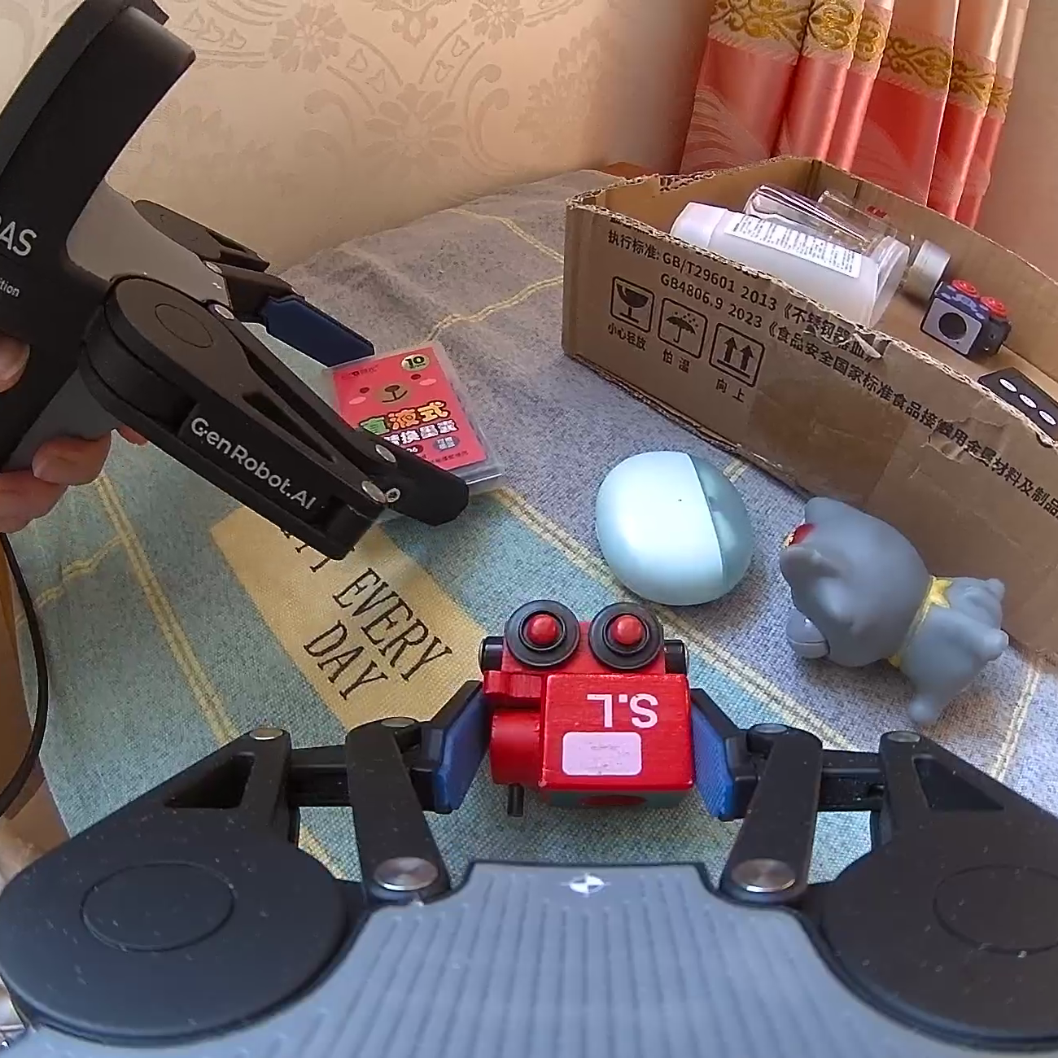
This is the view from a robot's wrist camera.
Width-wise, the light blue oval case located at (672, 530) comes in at 52 mm.
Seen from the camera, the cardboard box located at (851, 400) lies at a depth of 187 mm.
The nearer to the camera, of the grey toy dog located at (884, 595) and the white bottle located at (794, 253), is the grey toy dog.
